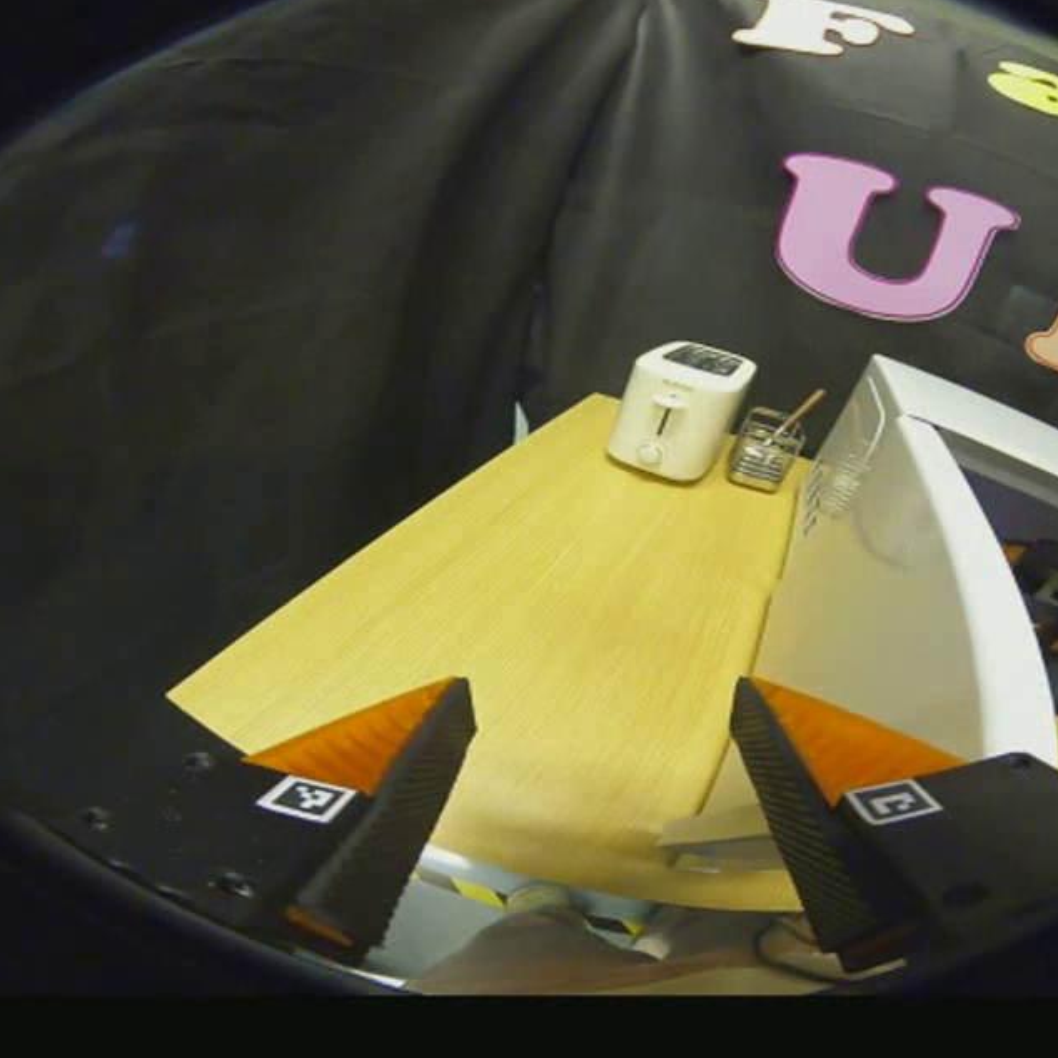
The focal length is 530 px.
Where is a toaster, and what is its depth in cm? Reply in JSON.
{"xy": [686, 387], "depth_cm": 55.8}
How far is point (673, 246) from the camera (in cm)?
66.3
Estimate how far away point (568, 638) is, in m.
0.397
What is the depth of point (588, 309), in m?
0.745
